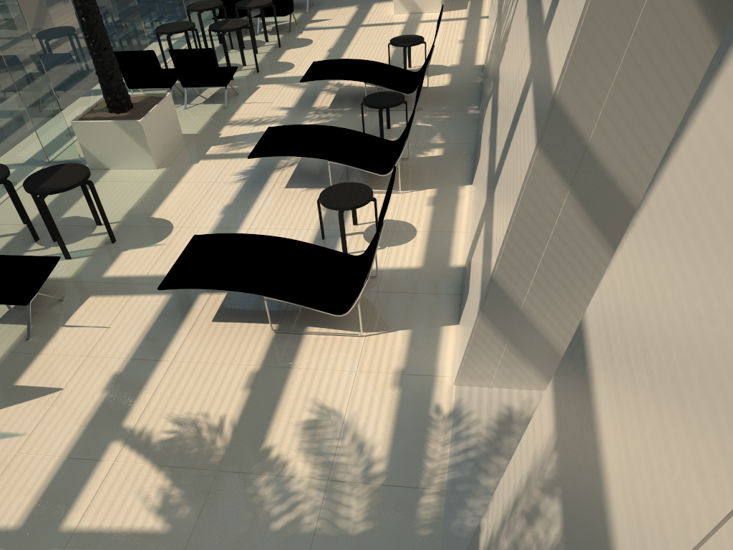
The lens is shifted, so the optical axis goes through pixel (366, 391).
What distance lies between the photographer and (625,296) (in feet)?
5.42

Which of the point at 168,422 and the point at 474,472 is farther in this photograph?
the point at 168,422

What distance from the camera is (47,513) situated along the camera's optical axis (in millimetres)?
4352

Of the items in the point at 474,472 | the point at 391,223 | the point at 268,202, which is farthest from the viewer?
the point at 268,202

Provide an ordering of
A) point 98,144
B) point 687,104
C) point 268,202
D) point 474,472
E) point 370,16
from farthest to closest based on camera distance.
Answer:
point 370,16, point 98,144, point 268,202, point 474,472, point 687,104

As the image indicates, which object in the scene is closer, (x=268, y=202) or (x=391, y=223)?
(x=391, y=223)

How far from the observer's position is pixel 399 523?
4.08m

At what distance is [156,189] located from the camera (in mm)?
7950

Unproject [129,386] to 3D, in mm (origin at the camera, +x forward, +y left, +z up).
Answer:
(5258, 1999, 41)

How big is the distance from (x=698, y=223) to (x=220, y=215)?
263 inches

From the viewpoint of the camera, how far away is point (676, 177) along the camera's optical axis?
1486mm

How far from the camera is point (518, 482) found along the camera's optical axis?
2318 mm

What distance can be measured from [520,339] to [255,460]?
2.12 m

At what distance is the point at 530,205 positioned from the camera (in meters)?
3.82

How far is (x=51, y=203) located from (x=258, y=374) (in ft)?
15.2

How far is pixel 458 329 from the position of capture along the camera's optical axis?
5466mm

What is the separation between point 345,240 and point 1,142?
497 centimetres

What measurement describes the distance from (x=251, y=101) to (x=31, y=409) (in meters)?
6.90

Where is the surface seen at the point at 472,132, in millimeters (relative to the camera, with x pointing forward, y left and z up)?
(8464, -1442, 3502)

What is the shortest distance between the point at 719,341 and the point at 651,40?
2.69 meters

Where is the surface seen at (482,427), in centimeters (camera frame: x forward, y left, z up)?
(462, -86, -27)

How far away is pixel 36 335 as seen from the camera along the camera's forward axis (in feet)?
19.3

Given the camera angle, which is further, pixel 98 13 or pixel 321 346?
pixel 98 13
